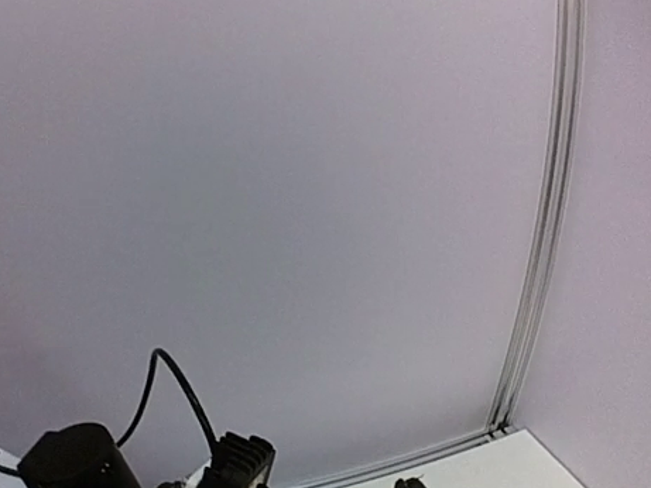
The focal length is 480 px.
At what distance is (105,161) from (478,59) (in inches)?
18.70

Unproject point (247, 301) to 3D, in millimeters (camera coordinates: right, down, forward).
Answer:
(-93, 69, 573)

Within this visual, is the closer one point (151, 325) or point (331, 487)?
point (151, 325)

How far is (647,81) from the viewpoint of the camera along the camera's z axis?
1.703ft

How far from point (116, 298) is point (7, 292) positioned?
0.424ft

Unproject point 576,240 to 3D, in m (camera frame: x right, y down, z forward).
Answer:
(0.387, -0.007, 0.675)

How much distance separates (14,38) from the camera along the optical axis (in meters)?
0.38

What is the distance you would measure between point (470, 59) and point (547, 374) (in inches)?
20.49

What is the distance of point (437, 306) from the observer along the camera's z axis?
2.278 ft

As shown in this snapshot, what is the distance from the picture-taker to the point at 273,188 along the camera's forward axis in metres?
0.54

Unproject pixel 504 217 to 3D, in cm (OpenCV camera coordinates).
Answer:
(27.0, -4.0, 69.1)

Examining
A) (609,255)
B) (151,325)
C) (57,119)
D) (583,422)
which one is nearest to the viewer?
(57,119)

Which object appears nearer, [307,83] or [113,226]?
[113,226]

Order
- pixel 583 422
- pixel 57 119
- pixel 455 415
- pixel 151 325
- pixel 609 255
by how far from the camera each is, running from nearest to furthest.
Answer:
pixel 57 119
pixel 151 325
pixel 609 255
pixel 583 422
pixel 455 415

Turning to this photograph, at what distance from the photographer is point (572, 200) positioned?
2.215ft

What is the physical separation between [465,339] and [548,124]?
360 mm

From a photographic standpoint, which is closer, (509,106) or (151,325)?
(151,325)

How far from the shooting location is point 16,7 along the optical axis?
366 millimetres

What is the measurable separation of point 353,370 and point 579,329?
36.1cm

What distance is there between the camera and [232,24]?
460 millimetres

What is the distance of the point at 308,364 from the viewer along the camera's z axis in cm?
64.0

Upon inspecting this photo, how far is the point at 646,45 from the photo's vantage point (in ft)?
1.66

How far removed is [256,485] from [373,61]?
468 millimetres
